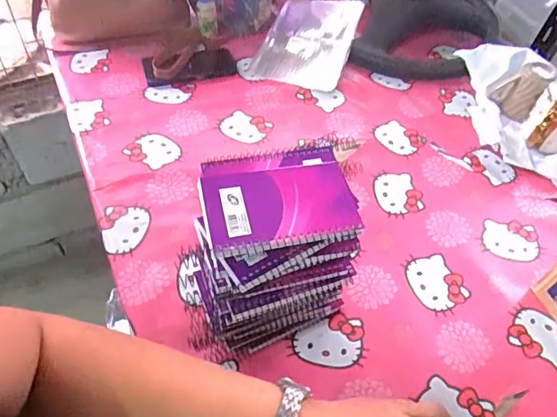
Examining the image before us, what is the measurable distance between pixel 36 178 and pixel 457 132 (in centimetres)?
97.5

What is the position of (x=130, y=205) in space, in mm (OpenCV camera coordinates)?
(-211, -5, 653)

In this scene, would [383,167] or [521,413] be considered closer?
[521,413]

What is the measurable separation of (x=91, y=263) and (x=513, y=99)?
1.166 m

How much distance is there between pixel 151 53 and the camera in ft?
2.887

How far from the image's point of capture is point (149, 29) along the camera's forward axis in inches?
35.99

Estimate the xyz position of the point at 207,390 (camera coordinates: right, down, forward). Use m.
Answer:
(-0.052, 0.134, 0.337)

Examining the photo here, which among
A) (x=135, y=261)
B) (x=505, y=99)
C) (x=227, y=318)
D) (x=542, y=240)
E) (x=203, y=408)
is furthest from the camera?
(x=505, y=99)

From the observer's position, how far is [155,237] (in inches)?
24.66

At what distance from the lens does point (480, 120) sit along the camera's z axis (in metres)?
0.786

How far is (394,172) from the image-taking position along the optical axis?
2.378 feet

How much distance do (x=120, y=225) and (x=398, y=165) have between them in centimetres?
43.2

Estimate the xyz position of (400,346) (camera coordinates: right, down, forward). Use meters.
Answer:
(0.147, 0.167, 0.556)

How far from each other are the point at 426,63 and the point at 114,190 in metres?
0.634

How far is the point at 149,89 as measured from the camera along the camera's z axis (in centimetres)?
80.6

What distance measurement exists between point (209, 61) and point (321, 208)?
2.001 feet

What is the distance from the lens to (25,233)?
1230 mm

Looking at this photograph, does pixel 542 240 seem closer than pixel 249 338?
No

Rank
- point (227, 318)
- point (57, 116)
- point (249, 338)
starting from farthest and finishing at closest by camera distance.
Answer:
point (57, 116) → point (249, 338) → point (227, 318)

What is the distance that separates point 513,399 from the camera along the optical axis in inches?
20.65

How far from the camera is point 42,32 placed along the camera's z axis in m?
0.861

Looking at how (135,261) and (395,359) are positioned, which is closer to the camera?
(395,359)

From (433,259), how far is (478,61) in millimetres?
466
